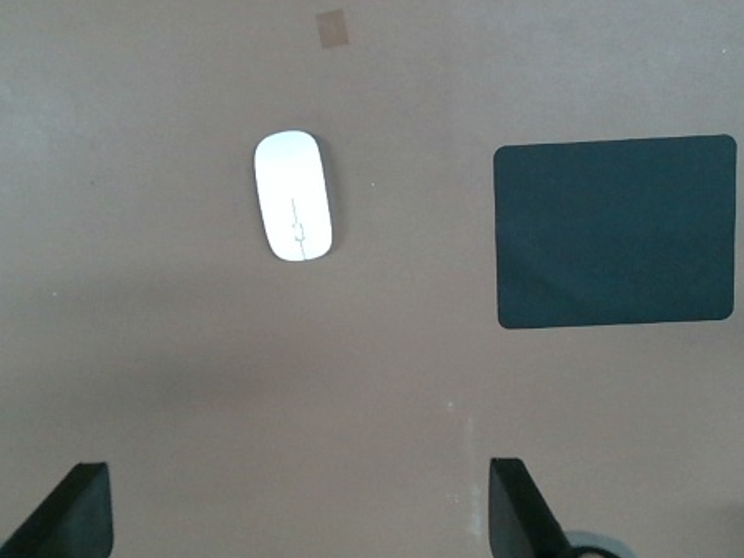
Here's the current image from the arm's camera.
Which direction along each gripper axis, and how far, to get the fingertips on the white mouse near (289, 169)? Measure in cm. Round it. 4cm left, 8cm up, 40cm forward.
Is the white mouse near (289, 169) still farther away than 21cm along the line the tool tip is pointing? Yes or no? Yes.
